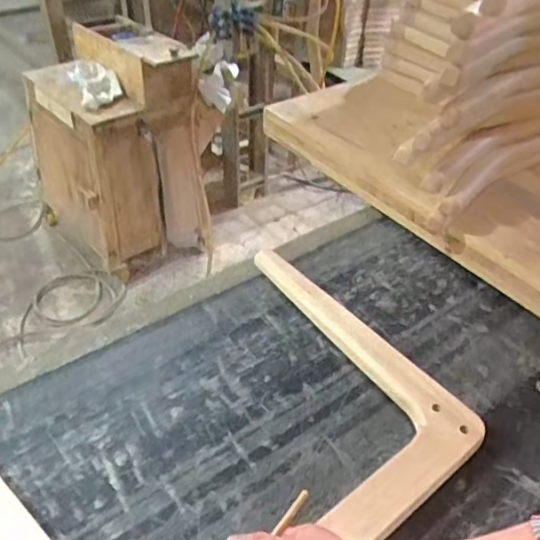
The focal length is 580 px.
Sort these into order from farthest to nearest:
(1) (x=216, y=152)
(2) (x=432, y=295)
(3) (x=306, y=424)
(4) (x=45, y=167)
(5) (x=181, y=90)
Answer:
(1) (x=216, y=152) > (4) (x=45, y=167) > (5) (x=181, y=90) > (2) (x=432, y=295) > (3) (x=306, y=424)

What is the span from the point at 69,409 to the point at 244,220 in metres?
1.450

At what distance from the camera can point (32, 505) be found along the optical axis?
2.077ft

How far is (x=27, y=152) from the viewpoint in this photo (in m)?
2.261

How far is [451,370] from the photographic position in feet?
2.578

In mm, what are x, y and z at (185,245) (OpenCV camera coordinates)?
(-291, -84, 2003)

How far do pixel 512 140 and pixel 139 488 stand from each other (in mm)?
809

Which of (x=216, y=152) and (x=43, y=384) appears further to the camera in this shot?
(x=216, y=152)

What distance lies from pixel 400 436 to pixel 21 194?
190.5 centimetres

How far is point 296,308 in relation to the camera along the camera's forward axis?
2.816ft

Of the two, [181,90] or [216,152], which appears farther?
[216,152]

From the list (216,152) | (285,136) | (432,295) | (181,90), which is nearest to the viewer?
(432,295)

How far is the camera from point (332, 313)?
0.817m

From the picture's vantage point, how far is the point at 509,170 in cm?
99.4

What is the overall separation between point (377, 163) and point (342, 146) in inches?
3.26

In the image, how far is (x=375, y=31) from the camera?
2.532 metres

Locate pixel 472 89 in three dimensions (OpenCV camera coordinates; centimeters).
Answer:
(29.9, -26.6, 84.7)

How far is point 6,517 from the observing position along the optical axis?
23.60 inches

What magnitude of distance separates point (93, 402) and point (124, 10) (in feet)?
4.525

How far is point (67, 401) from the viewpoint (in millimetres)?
735

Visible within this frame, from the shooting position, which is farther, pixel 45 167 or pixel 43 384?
pixel 45 167

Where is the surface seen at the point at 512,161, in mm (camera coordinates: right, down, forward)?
(418, -188, 995)

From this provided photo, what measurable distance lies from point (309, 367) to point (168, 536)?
278 mm
